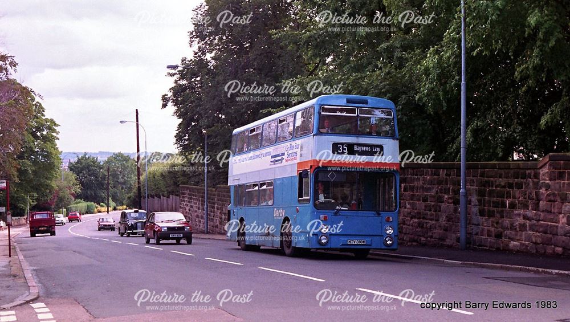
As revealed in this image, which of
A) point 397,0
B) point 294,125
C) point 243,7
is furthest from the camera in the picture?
point 243,7

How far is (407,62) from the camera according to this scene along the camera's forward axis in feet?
93.8

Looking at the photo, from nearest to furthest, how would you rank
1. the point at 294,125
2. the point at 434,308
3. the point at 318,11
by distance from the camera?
the point at 434,308 → the point at 294,125 → the point at 318,11

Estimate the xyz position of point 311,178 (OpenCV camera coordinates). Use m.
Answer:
(0.74, 0.49, 20.53)

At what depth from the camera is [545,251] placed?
19609 millimetres

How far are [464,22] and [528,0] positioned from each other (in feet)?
8.42

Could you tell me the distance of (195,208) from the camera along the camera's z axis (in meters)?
54.6

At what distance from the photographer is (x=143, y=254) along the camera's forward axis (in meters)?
25.1

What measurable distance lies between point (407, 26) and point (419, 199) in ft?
27.7

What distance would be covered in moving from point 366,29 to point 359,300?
21.1m

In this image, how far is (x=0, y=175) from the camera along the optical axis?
51781mm

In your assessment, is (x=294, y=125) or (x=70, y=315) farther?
(x=294, y=125)

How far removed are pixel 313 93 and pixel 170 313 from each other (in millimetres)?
21477

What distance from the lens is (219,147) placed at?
4638 cm

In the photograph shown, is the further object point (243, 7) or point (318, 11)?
point (243, 7)

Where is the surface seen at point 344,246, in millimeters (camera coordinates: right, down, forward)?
(1646, 2362, 20375)

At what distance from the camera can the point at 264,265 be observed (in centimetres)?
1858

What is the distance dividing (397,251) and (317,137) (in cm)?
517

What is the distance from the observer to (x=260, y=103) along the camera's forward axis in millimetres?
45500

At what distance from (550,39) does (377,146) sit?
535 cm

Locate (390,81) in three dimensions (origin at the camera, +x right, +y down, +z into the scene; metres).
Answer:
(3.97, -3.01, 27.84)

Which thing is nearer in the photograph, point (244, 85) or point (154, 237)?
point (154, 237)

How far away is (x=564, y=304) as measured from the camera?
10.8m
